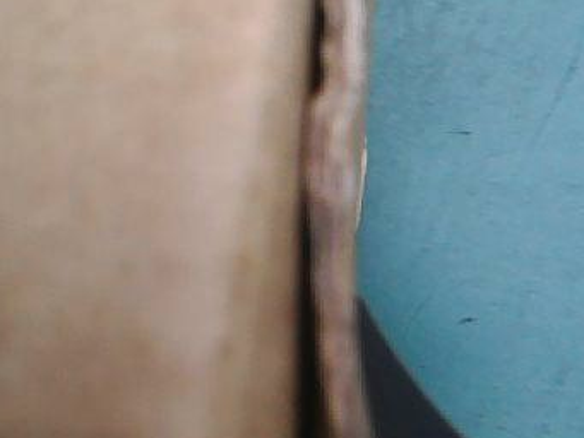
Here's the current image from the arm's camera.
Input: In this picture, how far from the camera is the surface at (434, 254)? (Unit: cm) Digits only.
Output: 25.6
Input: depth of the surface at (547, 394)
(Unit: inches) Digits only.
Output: 9.9
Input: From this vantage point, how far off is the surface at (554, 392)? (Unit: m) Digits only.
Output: 0.252
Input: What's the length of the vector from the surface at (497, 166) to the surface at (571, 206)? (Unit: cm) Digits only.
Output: 2.4
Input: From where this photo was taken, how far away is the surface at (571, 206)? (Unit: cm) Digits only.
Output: 25.4
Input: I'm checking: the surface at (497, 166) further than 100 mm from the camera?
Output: Yes
